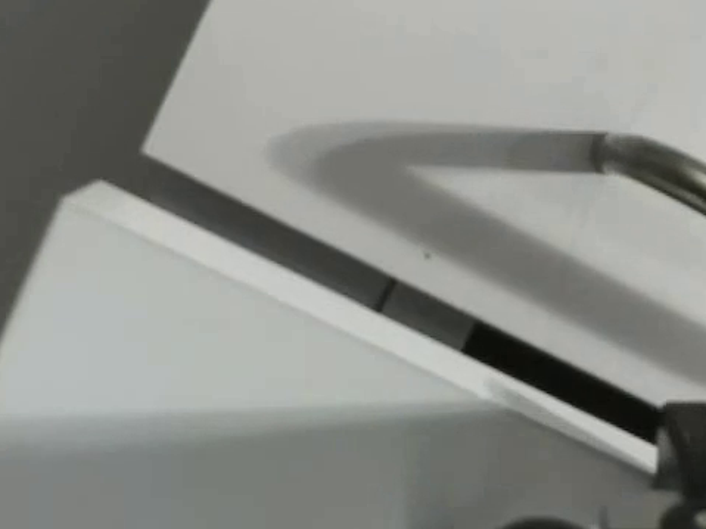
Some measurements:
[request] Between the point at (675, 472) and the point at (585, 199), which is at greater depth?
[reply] The point at (585, 199)
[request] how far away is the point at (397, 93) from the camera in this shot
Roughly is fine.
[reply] 0.21m
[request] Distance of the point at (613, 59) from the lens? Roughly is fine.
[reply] 0.21m
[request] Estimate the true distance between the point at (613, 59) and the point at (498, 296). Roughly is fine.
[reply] 0.05m
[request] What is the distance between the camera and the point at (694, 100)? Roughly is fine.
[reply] 0.21m
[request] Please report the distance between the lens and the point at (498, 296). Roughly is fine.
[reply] 0.22m
